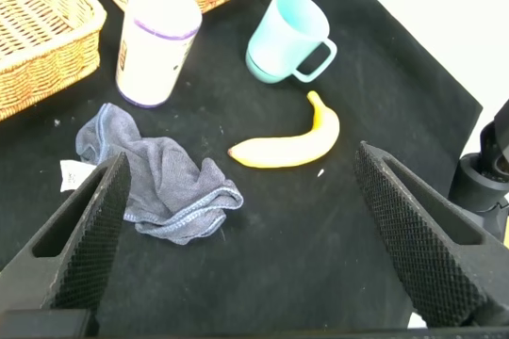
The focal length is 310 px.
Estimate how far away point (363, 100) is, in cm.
50.2
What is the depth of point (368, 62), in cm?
55.2
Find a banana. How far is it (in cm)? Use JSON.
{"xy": [262, 152], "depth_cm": 34.7}
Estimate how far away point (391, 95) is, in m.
0.540
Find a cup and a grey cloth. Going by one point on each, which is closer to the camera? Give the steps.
Cup: at (289, 37), depth: about 34.9 cm
Grey cloth: at (182, 194), depth: about 25.7 cm
Comparison: 25.7 < 34.9
Closer to the camera: grey cloth
